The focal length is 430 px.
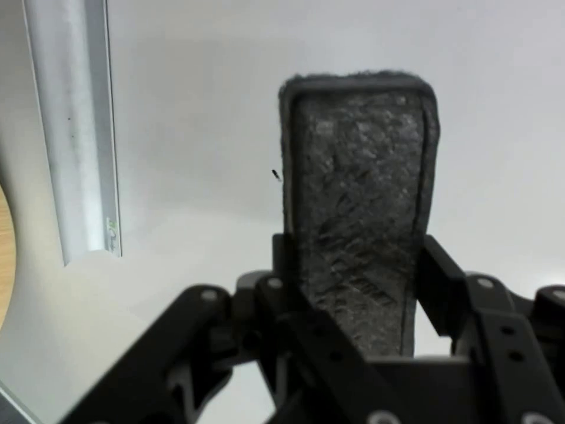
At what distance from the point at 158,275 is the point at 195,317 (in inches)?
15.45

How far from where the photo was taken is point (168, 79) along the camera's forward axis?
357mm

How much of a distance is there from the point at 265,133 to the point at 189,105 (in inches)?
3.04

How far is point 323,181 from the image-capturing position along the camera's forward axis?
0.135m

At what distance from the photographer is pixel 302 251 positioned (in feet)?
0.468

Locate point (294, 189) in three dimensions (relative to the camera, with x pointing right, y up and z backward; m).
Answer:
(0.004, 0.007, -0.137)

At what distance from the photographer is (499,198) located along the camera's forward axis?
0.258m

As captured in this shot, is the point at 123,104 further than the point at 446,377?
Yes

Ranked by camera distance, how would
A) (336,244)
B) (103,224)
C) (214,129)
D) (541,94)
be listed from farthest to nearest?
(103,224) → (214,129) → (541,94) → (336,244)

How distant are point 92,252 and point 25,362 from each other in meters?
0.544

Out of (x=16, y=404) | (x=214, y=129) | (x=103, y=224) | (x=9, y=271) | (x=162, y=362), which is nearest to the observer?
(x=162, y=362)

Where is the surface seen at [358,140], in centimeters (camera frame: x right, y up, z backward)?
(2.3, 2.2, -13.1)

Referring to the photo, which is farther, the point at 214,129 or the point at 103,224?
the point at 103,224

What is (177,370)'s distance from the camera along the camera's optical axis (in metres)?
0.091

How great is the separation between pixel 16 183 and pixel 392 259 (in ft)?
2.037

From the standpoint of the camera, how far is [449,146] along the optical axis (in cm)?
26.1

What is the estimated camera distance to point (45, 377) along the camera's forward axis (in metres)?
0.869

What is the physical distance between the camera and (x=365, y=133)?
0.429ft

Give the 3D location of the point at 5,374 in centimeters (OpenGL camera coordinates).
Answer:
(-67.7, -39.7, -103.6)

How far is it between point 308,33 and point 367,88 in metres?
0.174

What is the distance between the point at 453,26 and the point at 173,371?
0.754 ft

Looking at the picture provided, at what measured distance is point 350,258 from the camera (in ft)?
0.477

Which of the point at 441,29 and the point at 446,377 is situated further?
the point at 441,29
